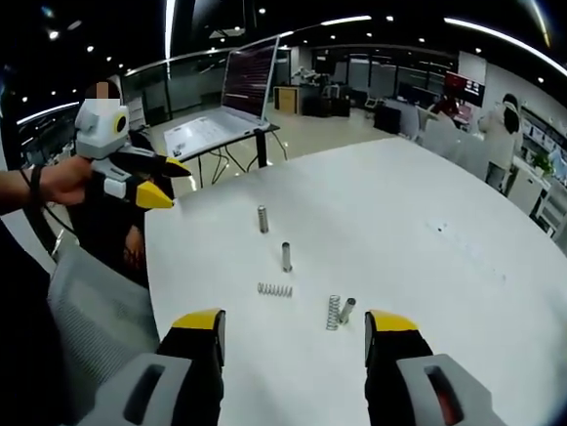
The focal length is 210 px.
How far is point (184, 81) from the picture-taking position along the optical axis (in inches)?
175.70

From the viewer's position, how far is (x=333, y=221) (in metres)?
0.42

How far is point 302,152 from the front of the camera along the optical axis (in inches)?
108.55

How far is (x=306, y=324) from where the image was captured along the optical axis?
25.1cm

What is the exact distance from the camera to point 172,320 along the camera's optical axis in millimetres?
252

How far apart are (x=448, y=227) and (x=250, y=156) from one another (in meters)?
2.60

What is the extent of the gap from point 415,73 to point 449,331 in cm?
564.4

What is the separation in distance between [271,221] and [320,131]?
3.59 meters

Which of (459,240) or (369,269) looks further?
(459,240)

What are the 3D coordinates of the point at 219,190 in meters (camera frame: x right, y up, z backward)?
(-0.175, 0.063, -0.541)

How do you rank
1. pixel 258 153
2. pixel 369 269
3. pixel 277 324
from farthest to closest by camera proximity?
1. pixel 258 153
2. pixel 369 269
3. pixel 277 324

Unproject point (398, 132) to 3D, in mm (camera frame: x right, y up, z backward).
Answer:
(2460, 1778, -3724)

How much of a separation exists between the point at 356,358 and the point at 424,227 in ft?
1.09

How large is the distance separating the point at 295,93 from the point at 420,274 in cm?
504.1

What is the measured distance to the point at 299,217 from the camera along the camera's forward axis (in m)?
0.43

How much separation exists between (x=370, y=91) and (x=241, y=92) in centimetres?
524.4

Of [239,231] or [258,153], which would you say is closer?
[239,231]

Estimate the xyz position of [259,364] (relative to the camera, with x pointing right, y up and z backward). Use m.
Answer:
(-0.032, -0.190, -0.207)

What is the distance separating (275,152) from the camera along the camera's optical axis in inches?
110.01

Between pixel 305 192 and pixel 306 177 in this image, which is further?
pixel 306 177

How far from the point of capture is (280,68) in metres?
4.71

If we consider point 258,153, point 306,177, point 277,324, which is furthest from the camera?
point 258,153

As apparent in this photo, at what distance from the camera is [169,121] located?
4859mm
